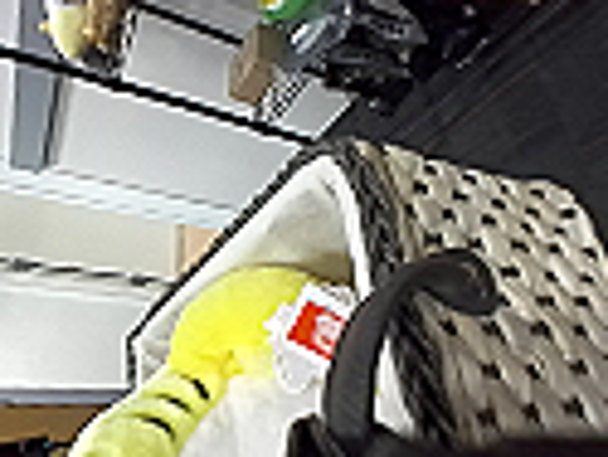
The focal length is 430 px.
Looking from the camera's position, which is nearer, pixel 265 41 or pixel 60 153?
pixel 265 41

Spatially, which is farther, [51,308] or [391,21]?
[51,308]

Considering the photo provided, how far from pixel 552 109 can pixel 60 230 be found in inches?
112.61

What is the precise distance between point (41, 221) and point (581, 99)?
2.94m

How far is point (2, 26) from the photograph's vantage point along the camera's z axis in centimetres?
118.9

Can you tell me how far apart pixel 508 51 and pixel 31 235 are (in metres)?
2.87

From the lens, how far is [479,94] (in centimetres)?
131.0

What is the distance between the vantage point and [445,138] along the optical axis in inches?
54.81

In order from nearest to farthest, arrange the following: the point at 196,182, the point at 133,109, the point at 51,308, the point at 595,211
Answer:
the point at 595,211 → the point at 133,109 → the point at 196,182 → the point at 51,308

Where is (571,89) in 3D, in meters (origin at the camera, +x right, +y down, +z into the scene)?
(0.646, -0.337, 1.093)

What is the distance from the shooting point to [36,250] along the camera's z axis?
8.948 ft

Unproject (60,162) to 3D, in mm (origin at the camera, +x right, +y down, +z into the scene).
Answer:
(-1045, -283, 1738)

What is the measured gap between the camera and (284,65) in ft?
3.54

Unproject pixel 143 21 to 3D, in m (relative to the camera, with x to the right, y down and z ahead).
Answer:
(-0.483, -0.622, 1.241)

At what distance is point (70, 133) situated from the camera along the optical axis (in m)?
1.61

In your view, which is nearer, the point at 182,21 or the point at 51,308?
the point at 182,21

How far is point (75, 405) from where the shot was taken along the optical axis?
4.516ft

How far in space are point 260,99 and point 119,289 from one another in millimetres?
2429

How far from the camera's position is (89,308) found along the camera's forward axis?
2.97m

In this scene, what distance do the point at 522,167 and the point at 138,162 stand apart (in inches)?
57.31

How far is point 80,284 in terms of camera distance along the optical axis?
2.95m

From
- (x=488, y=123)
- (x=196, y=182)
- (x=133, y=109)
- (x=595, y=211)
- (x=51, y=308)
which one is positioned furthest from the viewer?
(x=51, y=308)

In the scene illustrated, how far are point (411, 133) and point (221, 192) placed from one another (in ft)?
3.21
